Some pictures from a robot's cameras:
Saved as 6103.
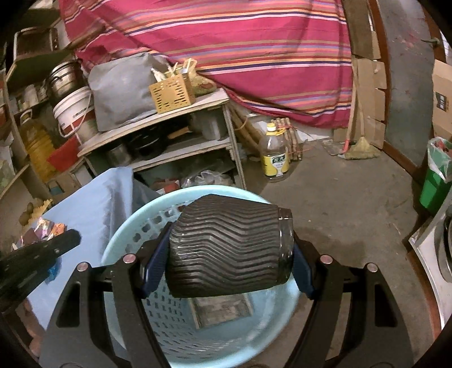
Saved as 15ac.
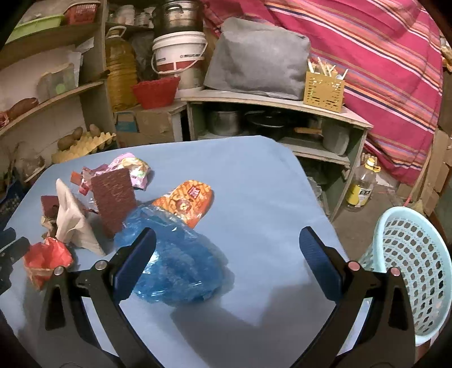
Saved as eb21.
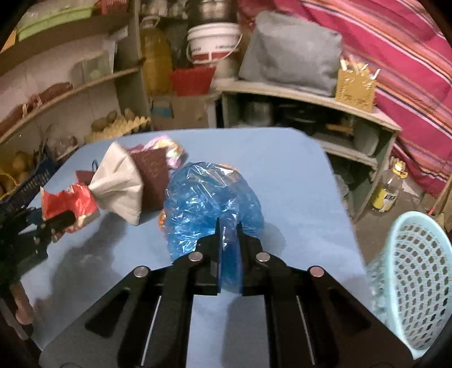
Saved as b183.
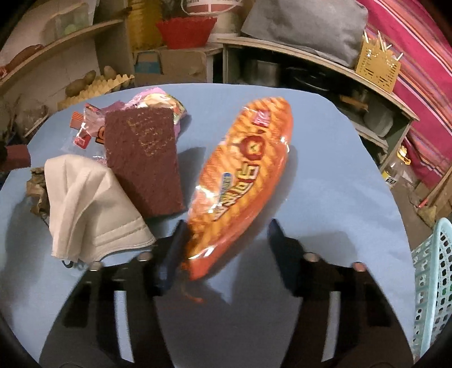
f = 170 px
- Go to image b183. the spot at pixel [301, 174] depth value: 163mm.
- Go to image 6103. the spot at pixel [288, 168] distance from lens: 1007mm.
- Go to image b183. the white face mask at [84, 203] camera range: 86mm.
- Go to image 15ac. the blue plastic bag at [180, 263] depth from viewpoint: 119mm.
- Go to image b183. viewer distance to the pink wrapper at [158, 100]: 183mm.
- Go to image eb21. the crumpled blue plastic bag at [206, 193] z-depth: 136mm.
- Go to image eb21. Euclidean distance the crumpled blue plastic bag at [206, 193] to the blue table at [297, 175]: 197mm.
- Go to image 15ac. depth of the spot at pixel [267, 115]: 737mm.
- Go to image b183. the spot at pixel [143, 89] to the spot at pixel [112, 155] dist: 244mm.
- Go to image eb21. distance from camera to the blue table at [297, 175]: 278mm.
